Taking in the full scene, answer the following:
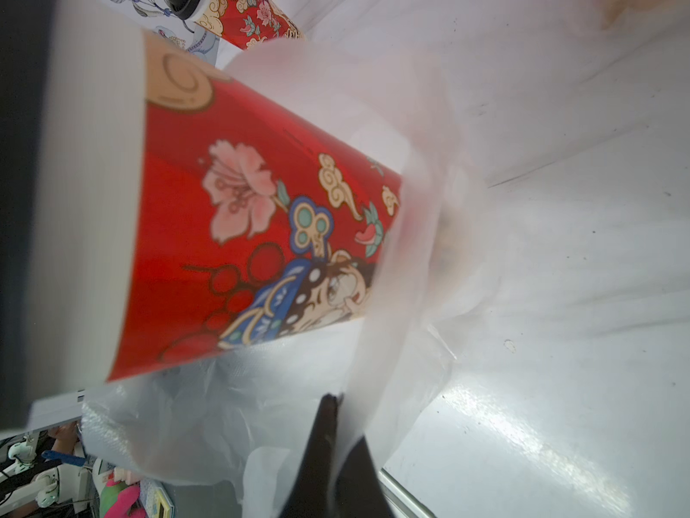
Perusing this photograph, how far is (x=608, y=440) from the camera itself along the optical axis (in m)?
0.221

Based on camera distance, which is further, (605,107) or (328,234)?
(605,107)

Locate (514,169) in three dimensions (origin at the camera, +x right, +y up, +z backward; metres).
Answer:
(0.149, 0.074, -0.258)

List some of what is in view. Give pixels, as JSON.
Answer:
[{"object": "clear bag", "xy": [405, 394]}]

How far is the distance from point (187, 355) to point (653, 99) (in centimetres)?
31.7

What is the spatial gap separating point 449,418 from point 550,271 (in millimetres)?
156

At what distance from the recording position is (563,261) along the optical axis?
23.7 centimetres

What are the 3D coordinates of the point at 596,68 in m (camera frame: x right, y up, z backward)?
(0.194, 0.137, -0.226)

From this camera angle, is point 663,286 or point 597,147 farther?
point 597,147

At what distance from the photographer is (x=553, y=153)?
0.795 ft

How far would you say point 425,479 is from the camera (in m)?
0.301

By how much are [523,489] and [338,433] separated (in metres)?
0.265

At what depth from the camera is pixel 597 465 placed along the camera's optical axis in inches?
8.82

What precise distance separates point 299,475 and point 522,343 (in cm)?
24.8

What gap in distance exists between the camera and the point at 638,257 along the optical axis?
0.212 m

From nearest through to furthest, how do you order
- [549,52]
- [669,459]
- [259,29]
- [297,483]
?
1. [297,483]
2. [669,459]
3. [549,52]
4. [259,29]

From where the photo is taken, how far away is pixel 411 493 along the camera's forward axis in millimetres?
309

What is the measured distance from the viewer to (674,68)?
0.202 m
